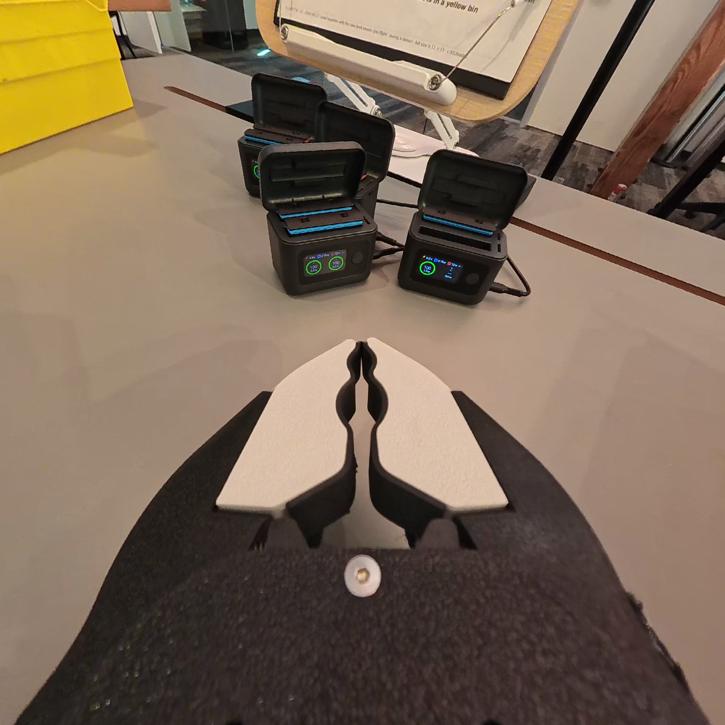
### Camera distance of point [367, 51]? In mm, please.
approx. 307 millimetres

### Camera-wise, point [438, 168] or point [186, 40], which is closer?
point [438, 168]

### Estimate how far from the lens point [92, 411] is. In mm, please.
approx. 170 millimetres

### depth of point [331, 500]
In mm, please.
approx. 70 millimetres

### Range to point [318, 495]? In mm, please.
approx. 67 millimetres

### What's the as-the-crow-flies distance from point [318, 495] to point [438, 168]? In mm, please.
approx. 259 millimetres

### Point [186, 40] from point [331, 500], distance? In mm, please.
approx. 4846 millimetres

